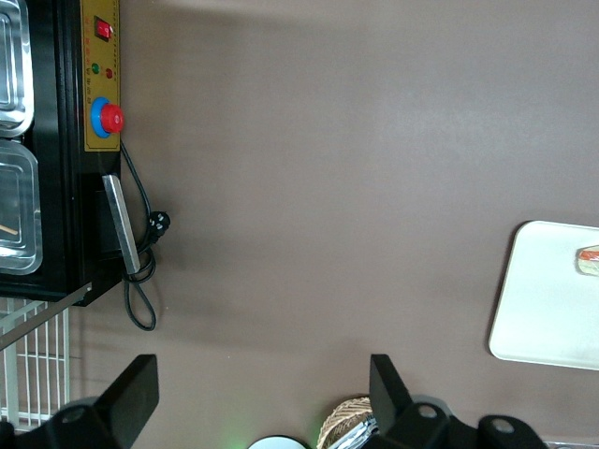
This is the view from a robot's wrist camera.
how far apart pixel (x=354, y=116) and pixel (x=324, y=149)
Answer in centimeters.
Around 6.9 centimeters, point to point.
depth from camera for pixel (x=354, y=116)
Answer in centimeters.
Around 57.1 centimeters.
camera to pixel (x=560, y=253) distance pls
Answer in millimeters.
Roughly 607 millimeters.
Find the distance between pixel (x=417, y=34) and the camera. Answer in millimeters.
Around 543 millimeters.
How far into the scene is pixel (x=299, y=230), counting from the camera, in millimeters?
Pixel (x=299, y=230) sits about 612 millimeters away.
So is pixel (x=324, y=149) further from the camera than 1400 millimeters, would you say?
no
